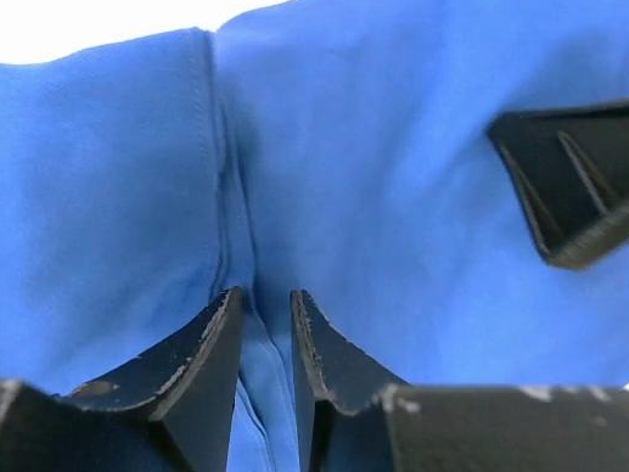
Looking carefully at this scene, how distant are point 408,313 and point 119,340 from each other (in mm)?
123

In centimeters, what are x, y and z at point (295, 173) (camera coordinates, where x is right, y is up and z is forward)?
(-0.7, 2.0, 15.6)

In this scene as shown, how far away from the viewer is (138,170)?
0.418 ft

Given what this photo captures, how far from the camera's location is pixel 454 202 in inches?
8.49

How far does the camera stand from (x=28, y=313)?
13.2 centimetres

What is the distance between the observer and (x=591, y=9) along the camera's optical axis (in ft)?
0.728

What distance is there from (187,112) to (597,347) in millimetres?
273

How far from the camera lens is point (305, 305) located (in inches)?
4.90

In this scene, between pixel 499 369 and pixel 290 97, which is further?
pixel 499 369

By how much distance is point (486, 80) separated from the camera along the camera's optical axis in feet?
0.676

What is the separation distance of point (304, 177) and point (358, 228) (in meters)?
0.035

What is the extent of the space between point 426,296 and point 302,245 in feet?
0.268

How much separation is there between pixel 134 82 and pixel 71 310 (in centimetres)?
6.9

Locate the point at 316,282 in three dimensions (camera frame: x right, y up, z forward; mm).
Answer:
(1, -17, 175)

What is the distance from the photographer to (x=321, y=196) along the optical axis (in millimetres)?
165

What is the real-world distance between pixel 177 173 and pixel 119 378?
6.9 cm

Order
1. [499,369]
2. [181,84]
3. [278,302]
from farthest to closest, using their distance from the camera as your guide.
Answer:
[499,369] → [278,302] → [181,84]

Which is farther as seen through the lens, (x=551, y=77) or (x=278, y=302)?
(x=551, y=77)

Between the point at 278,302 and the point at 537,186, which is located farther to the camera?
the point at 537,186

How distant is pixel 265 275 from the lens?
162mm

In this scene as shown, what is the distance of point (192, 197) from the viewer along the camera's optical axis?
0.136m

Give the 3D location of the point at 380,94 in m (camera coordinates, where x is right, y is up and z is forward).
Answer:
(0.023, 0.051, 0.174)

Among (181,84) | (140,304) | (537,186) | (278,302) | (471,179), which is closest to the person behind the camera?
(181,84)
